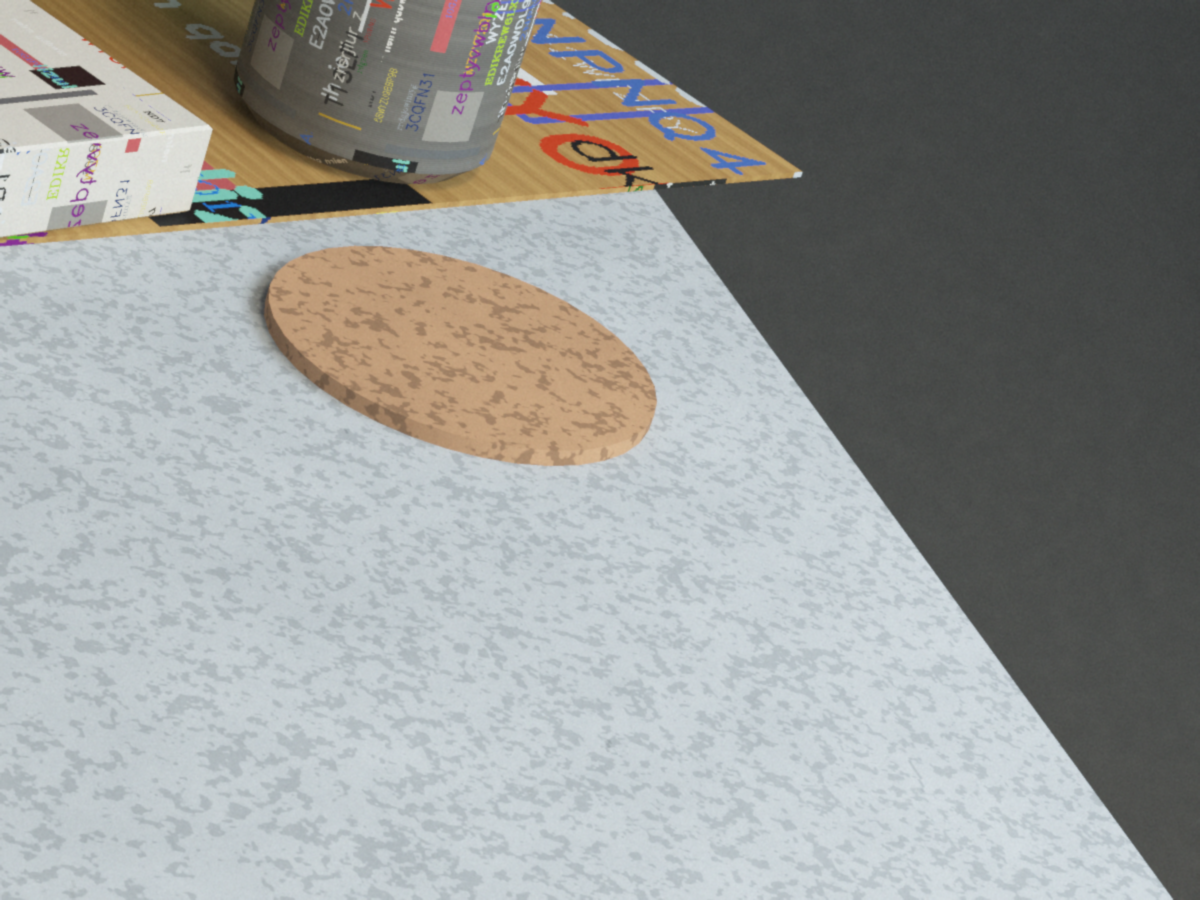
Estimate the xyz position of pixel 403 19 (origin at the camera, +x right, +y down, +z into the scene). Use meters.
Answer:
(-0.048, -0.106, 0.800)

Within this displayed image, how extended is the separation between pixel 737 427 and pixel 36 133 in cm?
17.7

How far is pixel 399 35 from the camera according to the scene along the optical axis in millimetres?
802

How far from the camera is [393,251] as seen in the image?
785 millimetres

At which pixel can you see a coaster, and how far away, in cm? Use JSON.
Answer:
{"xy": [460, 355], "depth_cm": 74.6}

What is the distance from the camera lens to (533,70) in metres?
0.933

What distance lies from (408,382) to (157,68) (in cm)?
16.4

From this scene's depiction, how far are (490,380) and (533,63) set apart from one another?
8.68 inches

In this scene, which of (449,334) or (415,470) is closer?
(415,470)

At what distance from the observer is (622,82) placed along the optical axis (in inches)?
37.31

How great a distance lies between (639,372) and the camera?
76.9 cm

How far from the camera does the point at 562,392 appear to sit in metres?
0.746

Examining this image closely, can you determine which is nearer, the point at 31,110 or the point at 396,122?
the point at 31,110

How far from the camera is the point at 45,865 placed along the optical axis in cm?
53.6

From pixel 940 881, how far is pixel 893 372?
2.650 meters

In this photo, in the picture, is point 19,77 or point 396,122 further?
point 396,122

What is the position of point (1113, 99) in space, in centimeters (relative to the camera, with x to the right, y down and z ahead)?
(67.8, -46.3, 428.4)

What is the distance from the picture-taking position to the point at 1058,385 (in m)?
3.361
